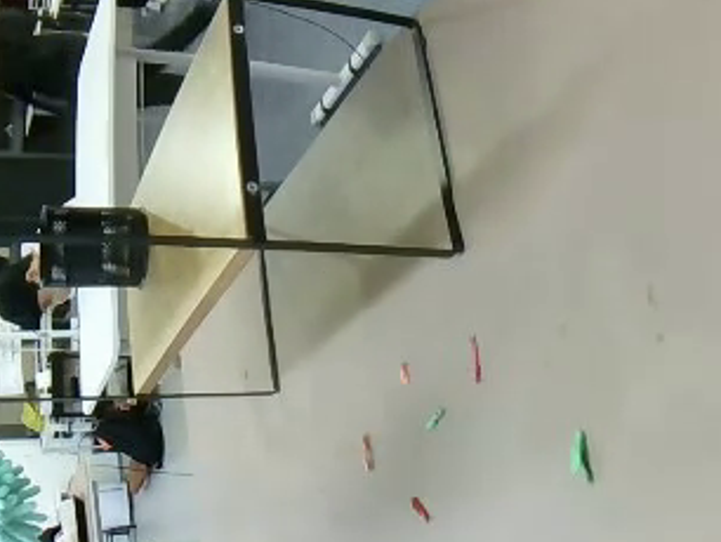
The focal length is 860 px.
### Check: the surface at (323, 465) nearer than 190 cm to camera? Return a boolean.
True

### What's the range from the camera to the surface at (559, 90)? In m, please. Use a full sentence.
The surface at (559, 90) is at a depth of 0.512 m.

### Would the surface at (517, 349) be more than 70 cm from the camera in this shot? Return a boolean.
False

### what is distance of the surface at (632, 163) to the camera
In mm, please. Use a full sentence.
The surface at (632, 163) is at a depth of 453 mm.

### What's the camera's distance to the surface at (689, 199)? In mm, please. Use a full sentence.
The camera sees the surface at (689, 199) at a depth of 417 mm.

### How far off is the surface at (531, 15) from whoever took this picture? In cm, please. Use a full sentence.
The z-distance from the camera to the surface at (531, 15) is 54.0 cm.

